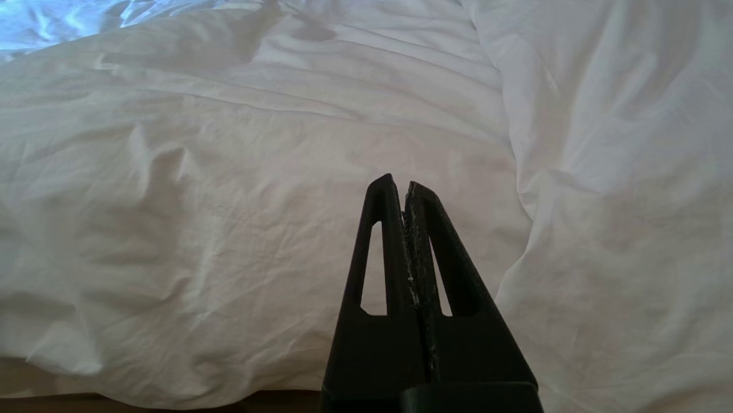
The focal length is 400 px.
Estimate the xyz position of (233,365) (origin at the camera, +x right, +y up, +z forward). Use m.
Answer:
(-0.116, -0.138, 0.345)

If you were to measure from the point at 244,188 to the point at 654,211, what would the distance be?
0.991 feet

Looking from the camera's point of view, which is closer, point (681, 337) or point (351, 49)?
point (681, 337)

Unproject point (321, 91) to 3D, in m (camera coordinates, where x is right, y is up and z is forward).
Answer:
(-0.047, 0.119, 0.417)

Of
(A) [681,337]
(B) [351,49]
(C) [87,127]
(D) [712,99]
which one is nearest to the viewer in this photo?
(A) [681,337]

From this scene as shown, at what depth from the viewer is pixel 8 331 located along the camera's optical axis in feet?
1.088

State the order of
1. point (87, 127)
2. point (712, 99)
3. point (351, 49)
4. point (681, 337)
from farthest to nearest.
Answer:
point (351, 49)
point (87, 127)
point (712, 99)
point (681, 337)

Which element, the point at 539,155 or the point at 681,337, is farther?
the point at 539,155

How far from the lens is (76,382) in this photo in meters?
0.375

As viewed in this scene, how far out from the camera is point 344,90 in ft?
1.369

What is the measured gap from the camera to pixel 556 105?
1.124ft

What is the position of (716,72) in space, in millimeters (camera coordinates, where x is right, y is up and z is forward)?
(281, 108, 314)

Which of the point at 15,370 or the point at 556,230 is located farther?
the point at 15,370

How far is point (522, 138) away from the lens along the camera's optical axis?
335 mm

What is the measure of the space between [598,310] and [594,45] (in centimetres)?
24.8

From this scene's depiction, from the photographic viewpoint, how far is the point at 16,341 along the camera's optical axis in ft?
1.093

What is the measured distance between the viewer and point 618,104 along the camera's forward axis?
1.054ft

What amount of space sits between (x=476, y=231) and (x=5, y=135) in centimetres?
42.0

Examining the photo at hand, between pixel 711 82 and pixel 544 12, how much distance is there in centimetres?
16.5

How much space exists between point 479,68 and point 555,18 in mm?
87

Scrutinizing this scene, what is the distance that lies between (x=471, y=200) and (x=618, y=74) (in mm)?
174

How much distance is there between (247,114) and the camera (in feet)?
1.248

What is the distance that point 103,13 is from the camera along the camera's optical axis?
2.486 ft
